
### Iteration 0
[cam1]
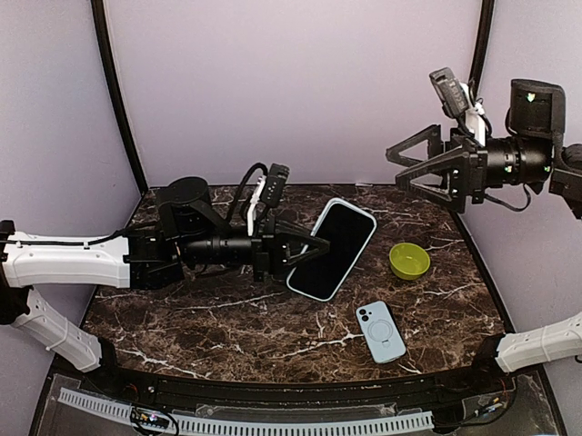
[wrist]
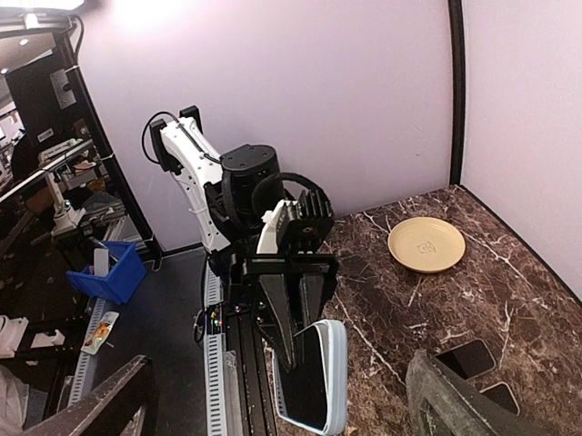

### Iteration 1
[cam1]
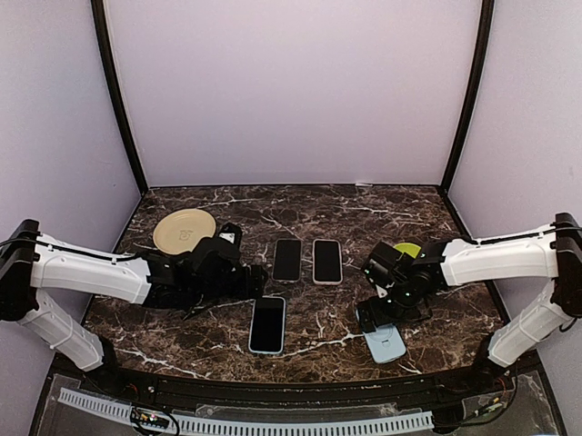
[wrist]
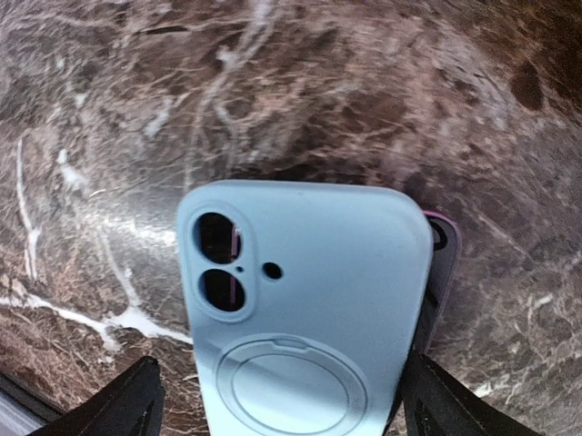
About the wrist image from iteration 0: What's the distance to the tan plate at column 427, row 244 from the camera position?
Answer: Maybe 0.738 meters.
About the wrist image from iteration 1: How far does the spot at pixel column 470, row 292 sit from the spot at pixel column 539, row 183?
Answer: I get 0.049 meters.
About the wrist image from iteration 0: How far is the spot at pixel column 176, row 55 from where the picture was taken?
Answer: It's roughly 0.636 meters from the lens.
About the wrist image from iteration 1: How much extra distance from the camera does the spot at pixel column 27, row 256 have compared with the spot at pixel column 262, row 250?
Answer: Estimated 0.034 meters.
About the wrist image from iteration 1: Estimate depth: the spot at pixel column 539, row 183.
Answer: The depth is 0.087 meters.
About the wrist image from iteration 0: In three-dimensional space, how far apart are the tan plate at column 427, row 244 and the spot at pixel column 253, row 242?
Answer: About 0.573 meters, straight-line.
